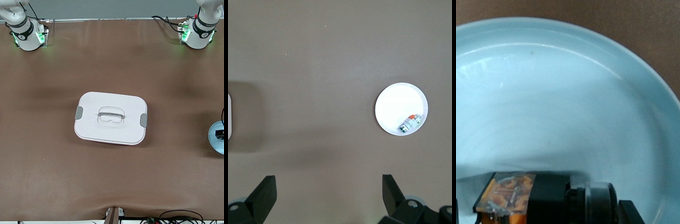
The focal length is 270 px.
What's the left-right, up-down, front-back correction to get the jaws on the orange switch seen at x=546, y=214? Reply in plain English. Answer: The fingertips need to go 0.7 cm right, 1.9 cm up and 3.9 cm back.
